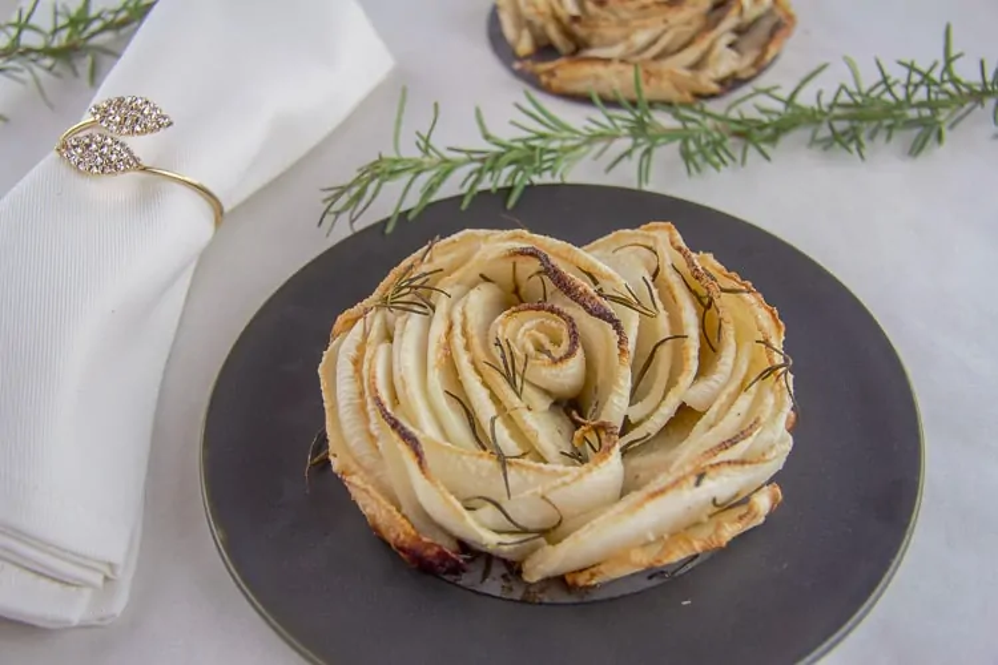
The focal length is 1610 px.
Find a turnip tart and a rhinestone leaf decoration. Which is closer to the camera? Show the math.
Turnip tart: at (559, 402), depth ≈ 39.3 cm
Rhinestone leaf decoration: at (129, 116), depth ≈ 47.1 cm
Comparison: 39.3 < 47.1
Answer: turnip tart
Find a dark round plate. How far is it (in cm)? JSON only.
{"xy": [555, 55], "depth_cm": 55.0}
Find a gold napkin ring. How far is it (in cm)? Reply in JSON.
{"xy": [116, 149], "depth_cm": 46.5}
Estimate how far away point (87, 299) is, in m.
0.435
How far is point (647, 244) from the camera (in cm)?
41.0
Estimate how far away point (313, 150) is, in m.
0.533
